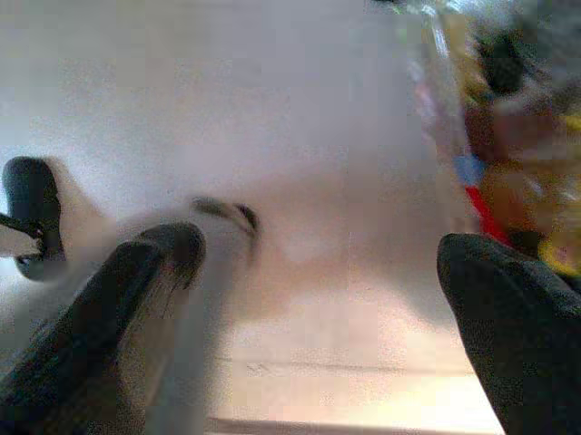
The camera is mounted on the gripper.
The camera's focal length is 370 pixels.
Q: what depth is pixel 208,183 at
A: About 0.585 m.
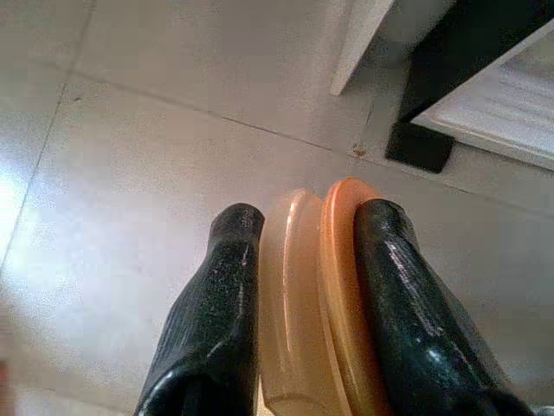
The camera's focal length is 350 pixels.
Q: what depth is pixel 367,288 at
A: About 0.071 m.
